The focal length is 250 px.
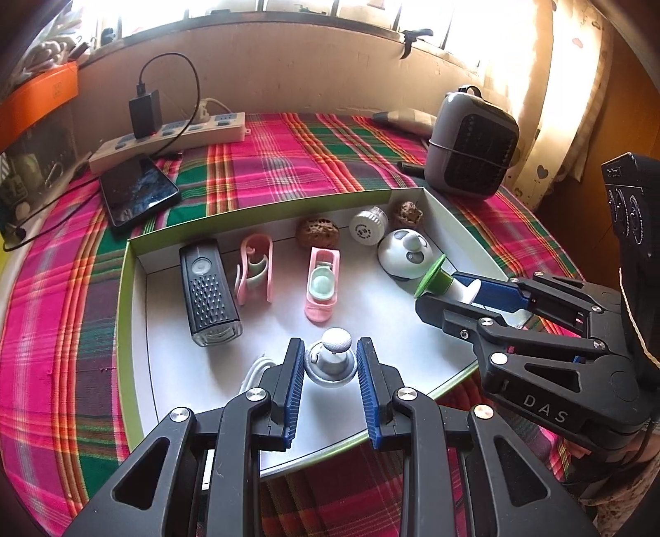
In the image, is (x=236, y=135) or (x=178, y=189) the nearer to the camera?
(x=178, y=189)

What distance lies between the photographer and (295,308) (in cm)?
15.4

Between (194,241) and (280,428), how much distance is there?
133mm

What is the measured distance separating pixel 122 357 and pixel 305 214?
5.79 inches

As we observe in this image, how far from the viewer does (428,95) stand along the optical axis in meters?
0.458

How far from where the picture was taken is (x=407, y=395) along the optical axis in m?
0.077

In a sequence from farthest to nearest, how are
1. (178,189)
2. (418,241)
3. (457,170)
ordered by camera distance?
(457,170) > (178,189) > (418,241)

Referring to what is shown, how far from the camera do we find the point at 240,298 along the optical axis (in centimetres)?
13.9

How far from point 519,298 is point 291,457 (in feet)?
0.514

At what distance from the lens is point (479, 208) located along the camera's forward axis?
284 millimetres

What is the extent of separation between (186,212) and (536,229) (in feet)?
1.531

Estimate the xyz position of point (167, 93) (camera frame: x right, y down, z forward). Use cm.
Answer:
(-29.9, -34.3, 29.8)

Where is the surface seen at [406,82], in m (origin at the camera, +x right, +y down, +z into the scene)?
(0.171, -0.446, 0.424)

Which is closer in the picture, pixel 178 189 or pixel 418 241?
pixel 418 241

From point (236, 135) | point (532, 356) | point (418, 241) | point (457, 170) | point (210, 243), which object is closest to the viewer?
point (532, 356)

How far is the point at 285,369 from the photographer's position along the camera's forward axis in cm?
9.3

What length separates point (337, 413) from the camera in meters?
0.120

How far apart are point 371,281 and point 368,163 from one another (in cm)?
19.5

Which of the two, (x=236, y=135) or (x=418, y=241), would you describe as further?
(x=236, y=135)

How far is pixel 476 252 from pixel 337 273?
0.374 feet

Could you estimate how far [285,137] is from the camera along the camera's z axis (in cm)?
32.0

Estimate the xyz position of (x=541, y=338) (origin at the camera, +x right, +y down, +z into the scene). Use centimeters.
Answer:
(9.1, 2.5, 7.9)

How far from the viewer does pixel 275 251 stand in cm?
17.9
